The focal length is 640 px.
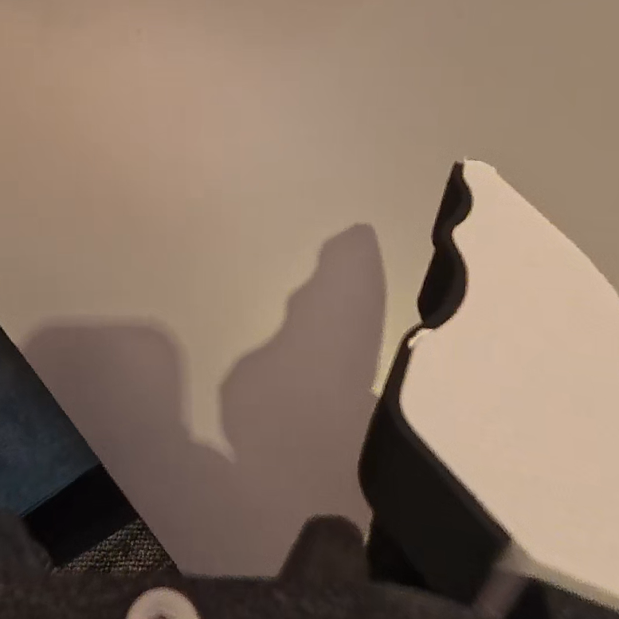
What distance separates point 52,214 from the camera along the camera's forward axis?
189mm

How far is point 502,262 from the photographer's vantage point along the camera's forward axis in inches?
4.04

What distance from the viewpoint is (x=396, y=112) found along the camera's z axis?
20.3 cm

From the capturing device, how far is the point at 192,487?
7.24 inches

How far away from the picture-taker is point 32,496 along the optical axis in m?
0.393

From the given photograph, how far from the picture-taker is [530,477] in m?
0.076

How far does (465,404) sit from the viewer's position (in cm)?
8.1

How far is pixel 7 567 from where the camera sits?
5.7 cm

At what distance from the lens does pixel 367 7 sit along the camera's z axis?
20.7 centimetres
